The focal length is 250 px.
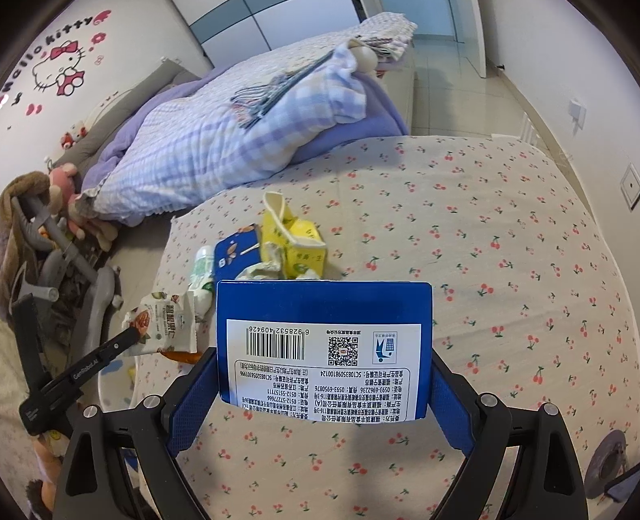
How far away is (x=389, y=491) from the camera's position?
5.55 inches

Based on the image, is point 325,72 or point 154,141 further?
point 154,141

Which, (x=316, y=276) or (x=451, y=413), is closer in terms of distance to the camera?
(x=451, y=413)

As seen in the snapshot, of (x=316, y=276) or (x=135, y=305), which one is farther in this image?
(x=135, y=305)

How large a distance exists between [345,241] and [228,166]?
27.4cm

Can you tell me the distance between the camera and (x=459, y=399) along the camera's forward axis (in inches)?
2.55

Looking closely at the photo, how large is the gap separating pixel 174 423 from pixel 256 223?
33.7cm

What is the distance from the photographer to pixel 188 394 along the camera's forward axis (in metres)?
0.070

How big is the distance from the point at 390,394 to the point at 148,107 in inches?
72.32

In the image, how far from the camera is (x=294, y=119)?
0.313 m

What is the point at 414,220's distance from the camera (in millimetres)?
286

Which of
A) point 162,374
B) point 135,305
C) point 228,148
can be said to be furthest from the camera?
point 135,305

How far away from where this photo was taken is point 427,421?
0.557ft

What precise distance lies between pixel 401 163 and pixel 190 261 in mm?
369

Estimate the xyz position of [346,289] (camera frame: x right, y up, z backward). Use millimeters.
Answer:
(10, -11, -93)

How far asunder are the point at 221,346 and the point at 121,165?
1.250 meters

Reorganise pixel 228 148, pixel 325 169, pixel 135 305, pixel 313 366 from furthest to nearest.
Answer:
1. pixel 135 305
2. pixel 228 148
3. pixel 325 169
4. pixel 313 366

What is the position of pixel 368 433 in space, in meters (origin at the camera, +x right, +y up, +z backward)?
(0.043, -0.153, -0.180)

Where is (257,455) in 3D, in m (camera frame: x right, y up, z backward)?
(-0.066, -0.199, -0.193)

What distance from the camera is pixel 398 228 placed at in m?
0.288

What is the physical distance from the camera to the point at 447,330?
20.9 centimetres

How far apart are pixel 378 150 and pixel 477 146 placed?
17.1 centimetres

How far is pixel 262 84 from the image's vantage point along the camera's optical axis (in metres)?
0.385
